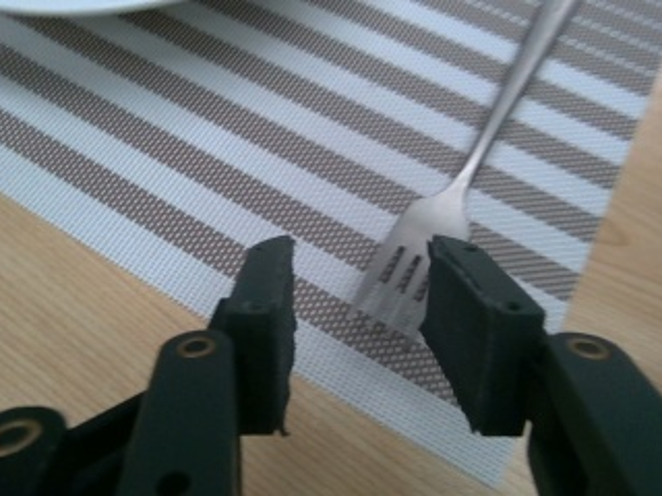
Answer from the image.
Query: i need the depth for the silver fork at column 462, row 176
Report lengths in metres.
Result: About 0.16 m.
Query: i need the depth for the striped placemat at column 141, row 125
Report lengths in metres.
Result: About 0.16 m.
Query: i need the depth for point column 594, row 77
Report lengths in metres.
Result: About 0.17 m.
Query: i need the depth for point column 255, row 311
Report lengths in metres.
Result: About 0.07 m.
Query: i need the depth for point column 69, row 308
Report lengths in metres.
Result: About 0.14 m.
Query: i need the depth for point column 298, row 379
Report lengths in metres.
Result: About 0.13 m.
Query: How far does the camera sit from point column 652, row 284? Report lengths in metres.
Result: Looks like 0.15 m.
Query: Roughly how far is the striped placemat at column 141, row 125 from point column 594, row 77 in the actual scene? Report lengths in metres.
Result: They're about 0.17 m apart.
